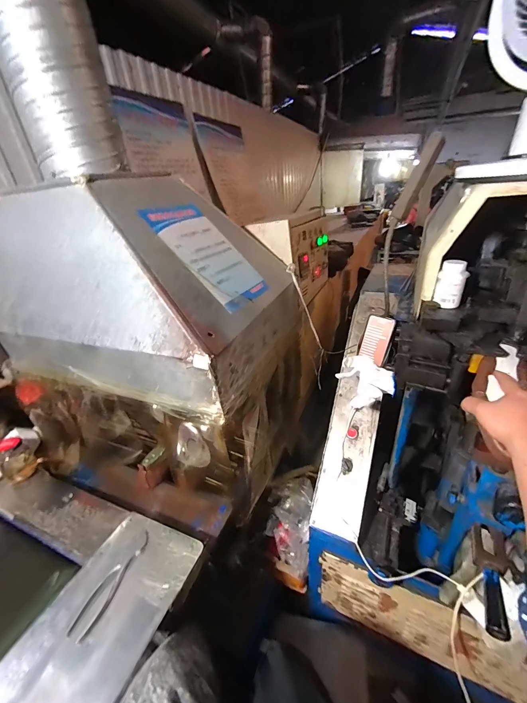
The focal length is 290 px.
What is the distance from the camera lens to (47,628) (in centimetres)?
53.9

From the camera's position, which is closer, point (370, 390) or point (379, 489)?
point (370, 390)

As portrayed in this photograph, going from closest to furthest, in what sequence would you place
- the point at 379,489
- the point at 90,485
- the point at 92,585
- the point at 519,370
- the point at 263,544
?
the point at 519,370 → the point at 92,585 → the point at 379,489 → the point at 90,485 → the point at 263,544

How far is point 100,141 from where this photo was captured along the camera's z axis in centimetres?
68.6

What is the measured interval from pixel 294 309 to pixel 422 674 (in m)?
1.24

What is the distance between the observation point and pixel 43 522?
742 millimetres

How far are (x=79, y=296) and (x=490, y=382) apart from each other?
2.713 feet

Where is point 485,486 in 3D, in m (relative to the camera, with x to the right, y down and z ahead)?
(0.373, 0.227, 0.491)

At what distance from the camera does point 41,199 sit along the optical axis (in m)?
0.65

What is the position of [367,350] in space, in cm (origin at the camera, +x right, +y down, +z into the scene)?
(29.6, -0.4, 83.2)

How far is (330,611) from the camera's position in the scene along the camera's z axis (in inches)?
38.20

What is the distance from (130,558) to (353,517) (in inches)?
21.45

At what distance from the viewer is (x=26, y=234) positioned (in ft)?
2.29

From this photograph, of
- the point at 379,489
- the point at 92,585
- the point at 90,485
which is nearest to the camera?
the point at 92,585

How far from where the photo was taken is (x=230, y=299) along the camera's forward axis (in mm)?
653

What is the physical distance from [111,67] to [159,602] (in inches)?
76.43

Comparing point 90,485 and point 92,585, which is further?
point 90,485

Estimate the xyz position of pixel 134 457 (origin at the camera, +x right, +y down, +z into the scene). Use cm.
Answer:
(-41.0, 33.6, 93.2)

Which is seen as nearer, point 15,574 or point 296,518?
point 15,574

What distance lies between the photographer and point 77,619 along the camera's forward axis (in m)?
0.55

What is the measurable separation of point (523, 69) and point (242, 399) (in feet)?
2.56

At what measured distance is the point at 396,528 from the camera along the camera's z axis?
0.81 m

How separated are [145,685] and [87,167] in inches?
39.61
